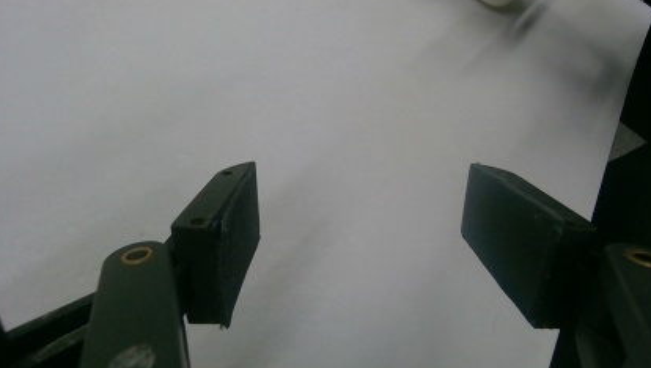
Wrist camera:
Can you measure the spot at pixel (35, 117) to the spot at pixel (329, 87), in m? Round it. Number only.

0.16

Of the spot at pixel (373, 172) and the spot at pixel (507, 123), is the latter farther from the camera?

yep

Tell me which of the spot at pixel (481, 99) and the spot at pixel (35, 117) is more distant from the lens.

spot at pixel (481, 99)

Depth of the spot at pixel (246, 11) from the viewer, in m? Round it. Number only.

0.23

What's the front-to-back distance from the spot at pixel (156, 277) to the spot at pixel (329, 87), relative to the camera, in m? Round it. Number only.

0.16

